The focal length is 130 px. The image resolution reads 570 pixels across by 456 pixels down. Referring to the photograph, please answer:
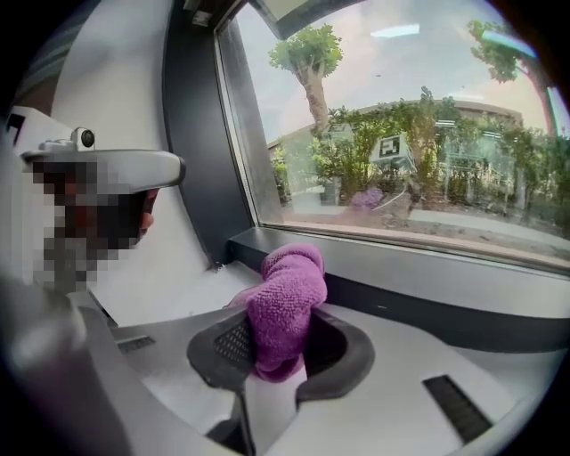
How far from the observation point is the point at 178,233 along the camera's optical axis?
0.737ft

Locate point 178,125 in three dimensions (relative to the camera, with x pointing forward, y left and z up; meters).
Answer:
(0.156, 0.182, 0.182)

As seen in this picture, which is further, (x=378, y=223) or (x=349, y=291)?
(x=378, y=223)

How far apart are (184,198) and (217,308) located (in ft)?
0.622

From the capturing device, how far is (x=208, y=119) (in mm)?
190

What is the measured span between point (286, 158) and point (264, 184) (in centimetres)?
8.2

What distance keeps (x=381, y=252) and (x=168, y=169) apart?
199 millimetres

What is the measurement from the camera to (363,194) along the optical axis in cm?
15.6

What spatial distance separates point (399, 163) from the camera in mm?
114

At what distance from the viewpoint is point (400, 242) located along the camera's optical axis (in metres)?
0.126

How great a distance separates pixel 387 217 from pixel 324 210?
9.1 cm

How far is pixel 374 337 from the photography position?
9.2 centimetres

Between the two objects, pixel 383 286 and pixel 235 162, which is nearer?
pixel 383 286

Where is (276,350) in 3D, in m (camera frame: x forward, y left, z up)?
(0.066, 0.005, -0.072)

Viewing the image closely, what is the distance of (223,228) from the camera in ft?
0.826

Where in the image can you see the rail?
(427, 280)

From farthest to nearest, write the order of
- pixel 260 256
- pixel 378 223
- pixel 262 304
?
pixel 260 256
pixel 378 223
pixel 262 304

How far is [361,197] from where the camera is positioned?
16.0 cm
